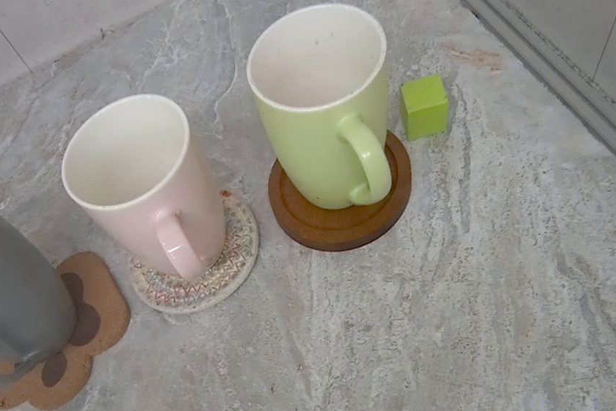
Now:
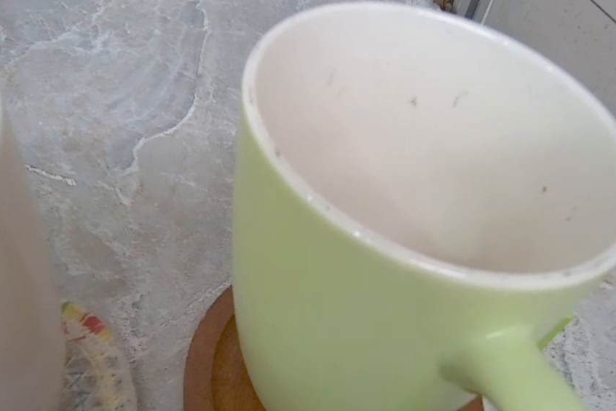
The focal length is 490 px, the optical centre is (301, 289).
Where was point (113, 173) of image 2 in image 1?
[209, 125]
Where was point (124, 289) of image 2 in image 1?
[233, 177]
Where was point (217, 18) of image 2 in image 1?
[232, 4]
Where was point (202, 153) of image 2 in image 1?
[248, 95]
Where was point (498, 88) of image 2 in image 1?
[341, 23]
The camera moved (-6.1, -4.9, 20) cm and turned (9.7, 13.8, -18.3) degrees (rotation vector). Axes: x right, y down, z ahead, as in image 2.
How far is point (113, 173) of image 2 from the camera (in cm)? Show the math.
In image 1: (209, 125)
Lens distortion: small, but non-square pixels can throw off triangulation
Depth ~ 23.2 cm
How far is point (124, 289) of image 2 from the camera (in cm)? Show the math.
In image 1: (233, 177)
Lens distortion: small, but non-square pixels can throw off triangulation
Depth ~ 19.8 cm
